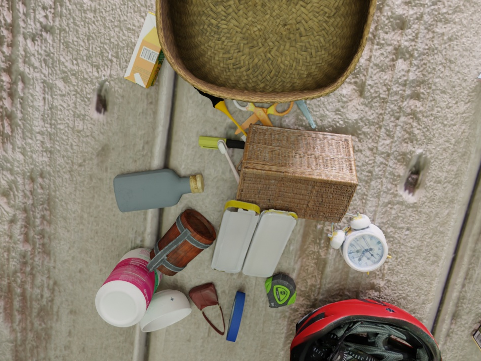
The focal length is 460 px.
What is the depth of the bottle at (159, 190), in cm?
85.8
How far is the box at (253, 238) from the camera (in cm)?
83.5
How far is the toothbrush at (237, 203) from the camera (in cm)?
85.2
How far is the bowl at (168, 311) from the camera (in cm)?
90.1
